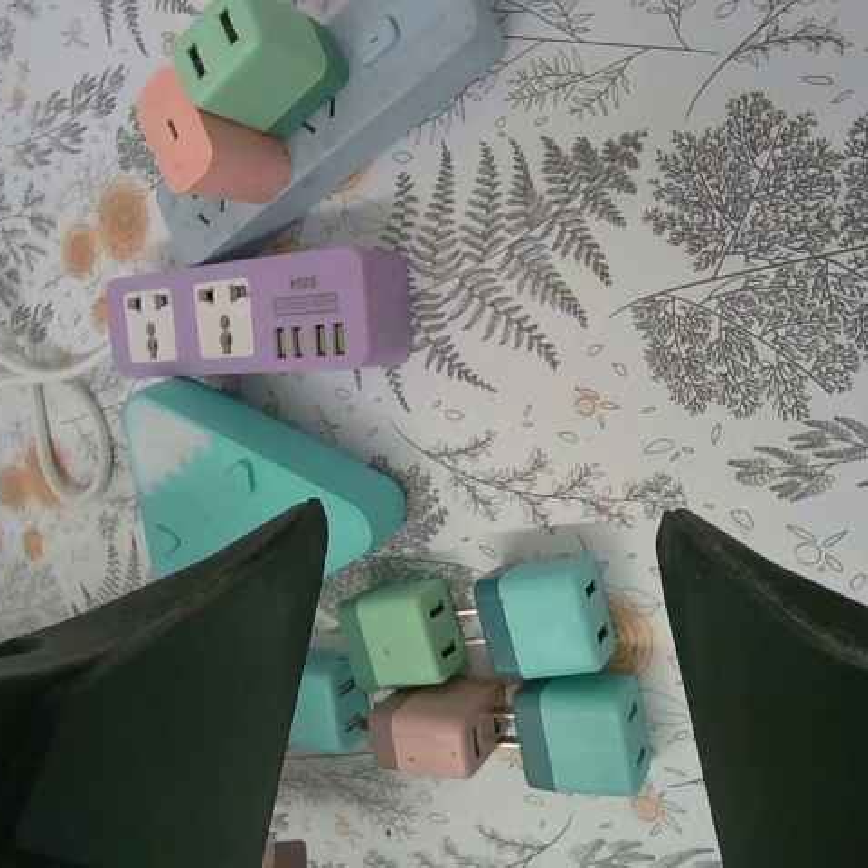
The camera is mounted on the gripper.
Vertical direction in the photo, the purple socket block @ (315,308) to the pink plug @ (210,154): up.
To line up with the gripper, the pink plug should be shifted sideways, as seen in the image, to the right.
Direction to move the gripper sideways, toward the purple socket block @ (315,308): left.
